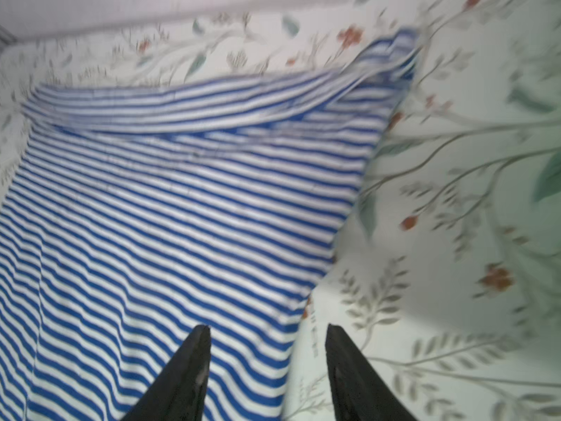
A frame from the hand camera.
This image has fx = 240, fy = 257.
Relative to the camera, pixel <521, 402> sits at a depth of 11.9cm.
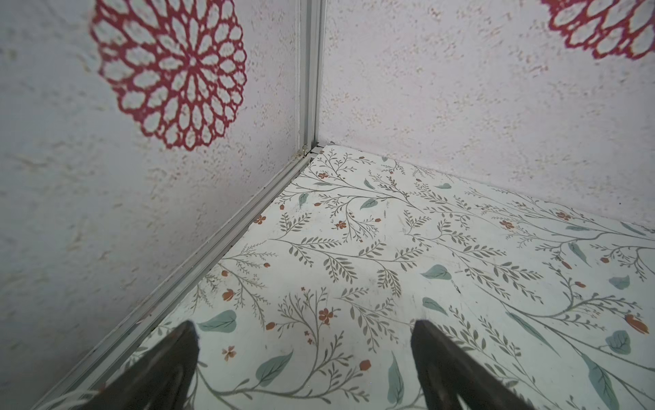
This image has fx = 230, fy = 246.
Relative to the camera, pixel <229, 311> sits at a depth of 21.5cm.
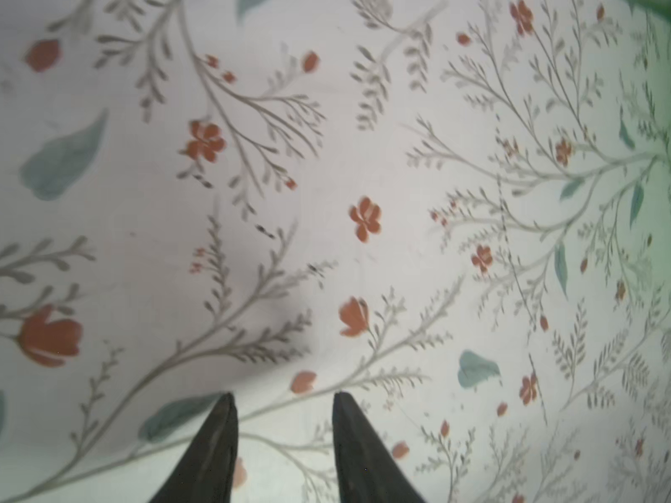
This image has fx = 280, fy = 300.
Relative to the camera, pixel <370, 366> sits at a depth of 12.7cm.
